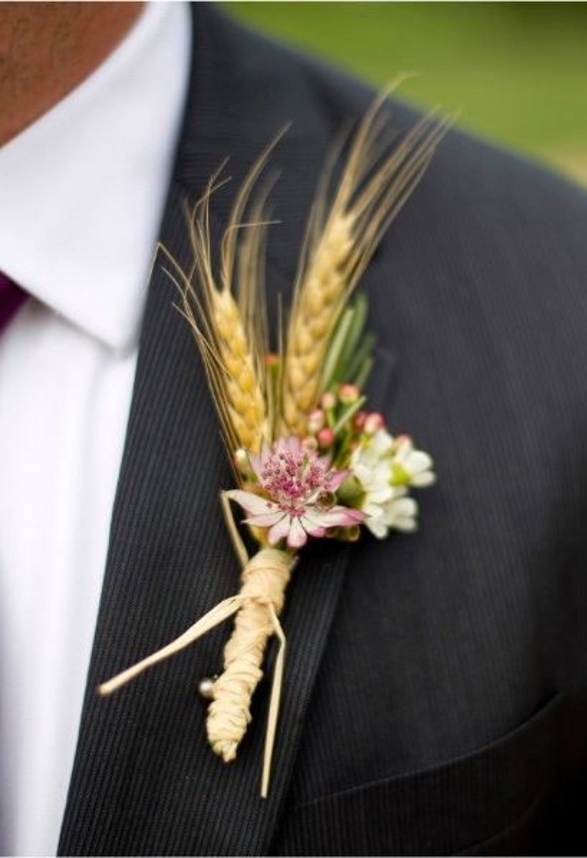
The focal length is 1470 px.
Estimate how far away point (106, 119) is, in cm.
37.0
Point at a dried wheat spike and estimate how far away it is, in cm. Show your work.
Location: (346, 246)
Endpoints: (280, 429), (383, 93)
Apparent size = sqrt((383 - 280)^2 + (429 - 93)^2) = 351 px
Real size: about 8.8 cm
Depth = focal length * real size / apparent size = 1470 * 8.8 / 351 = 36.9 cm
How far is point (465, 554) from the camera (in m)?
0.365
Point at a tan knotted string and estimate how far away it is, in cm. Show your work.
Location: (238, 653)
Endpoints: (213, 748), (264, 550)
Apparent size = sqrt((264 - 213)^2 + (748 - 550)^2) = 204 px
Real size: about 4.5 cm
Depth = focal length * real size / apparent size = 1470 * 4.5 / 204 = 32.4 cm
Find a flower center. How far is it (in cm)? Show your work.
Location: (293, 479)
Endpoints: (259, 474), (329, 484)
Apparent size = sqrt((329 - 259)^2 + (484 - 474)^2) = 71 px
Real size: about 1.5 cm
Depth = focal length * real size / apparent size = 1470 * 1.5 / 71 = 31.1 cm
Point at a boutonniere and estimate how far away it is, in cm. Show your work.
Location: (294, 401)
Endpoints: (266, 791), (381, 96)
Apparent size = sqrt((381 - 266)^2 + (791 - 96)^2) = 704 px
Real size: about 16.3 cm
Depth = focal length * real size / apparent size = 1470 * 16.3 / 704 = 34.0 cm
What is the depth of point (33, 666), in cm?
33.9
